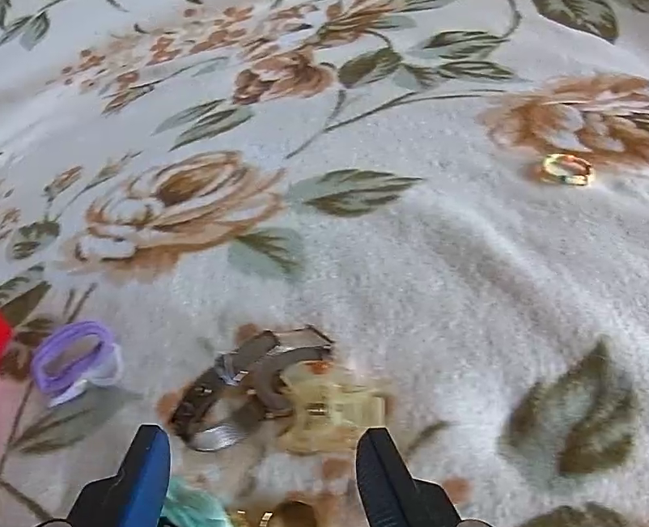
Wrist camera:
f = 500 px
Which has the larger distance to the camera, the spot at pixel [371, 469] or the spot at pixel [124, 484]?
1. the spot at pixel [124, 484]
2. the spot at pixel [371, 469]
2. the spot at pixel [371, 469]
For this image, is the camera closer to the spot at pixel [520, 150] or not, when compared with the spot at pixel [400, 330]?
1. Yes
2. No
2. No
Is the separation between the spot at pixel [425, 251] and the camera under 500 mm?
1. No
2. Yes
2. Yes
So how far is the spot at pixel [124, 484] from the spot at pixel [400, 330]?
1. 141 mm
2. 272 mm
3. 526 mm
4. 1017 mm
1. 141 mm
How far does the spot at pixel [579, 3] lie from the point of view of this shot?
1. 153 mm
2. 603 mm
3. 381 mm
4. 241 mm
3. 381 mm
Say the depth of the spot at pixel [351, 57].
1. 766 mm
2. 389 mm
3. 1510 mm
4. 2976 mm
2. 389 mm
